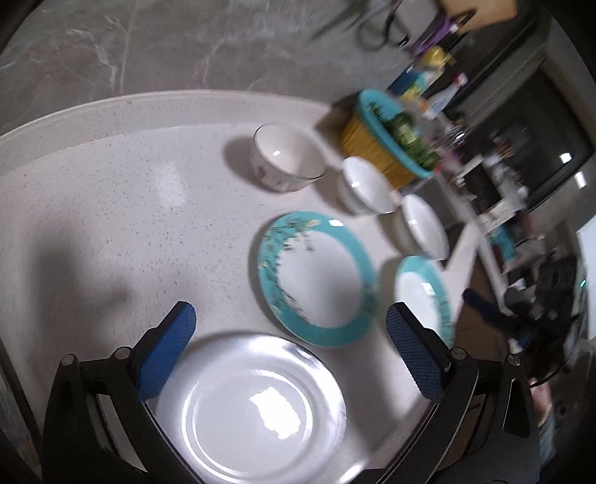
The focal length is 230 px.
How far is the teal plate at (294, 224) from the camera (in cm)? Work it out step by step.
Actual span ≈ 19.7 cm
Opposite edges: (288, 214), (346, 344)
Span in pixels = √((346 - 288)² + (344 - 214)²) = 142 px
Depth = focal length · actual span / span in pixels = 230 · 19.7 / 142 = 31.9 cm
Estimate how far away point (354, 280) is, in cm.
35.2
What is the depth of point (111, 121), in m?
0.224
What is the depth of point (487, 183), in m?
1.052
